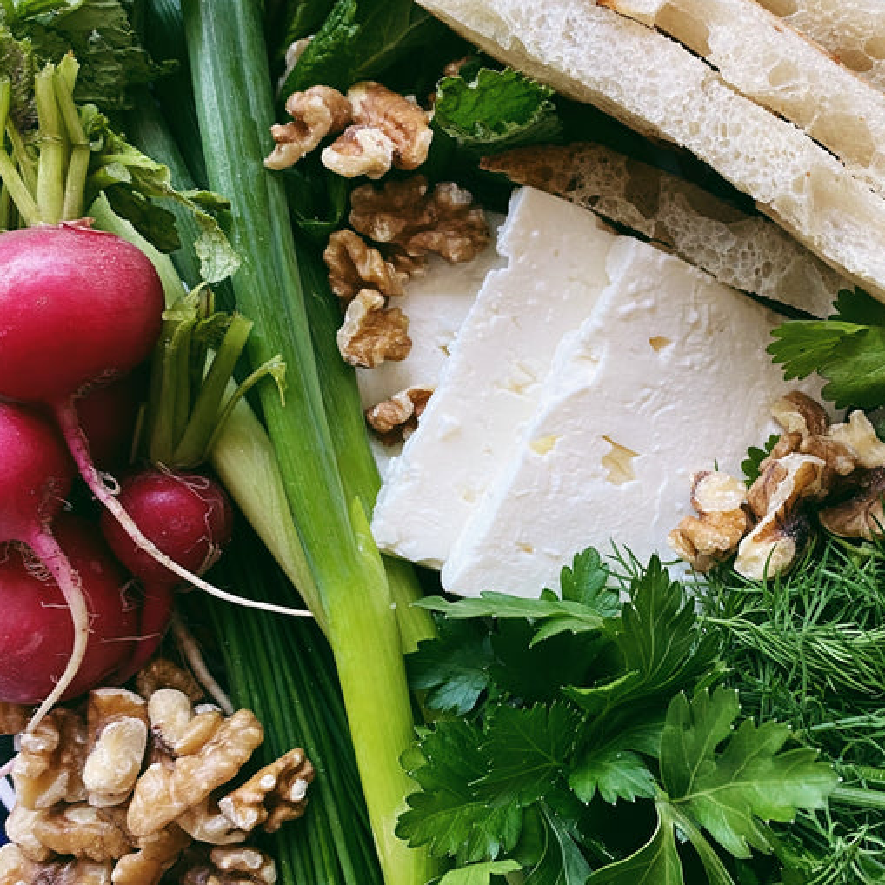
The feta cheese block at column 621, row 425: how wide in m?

About 0.054 m.

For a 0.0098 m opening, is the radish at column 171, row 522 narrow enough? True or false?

False.

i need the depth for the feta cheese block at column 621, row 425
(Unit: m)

About 0.358 m.

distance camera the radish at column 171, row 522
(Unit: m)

About 0.342 m.

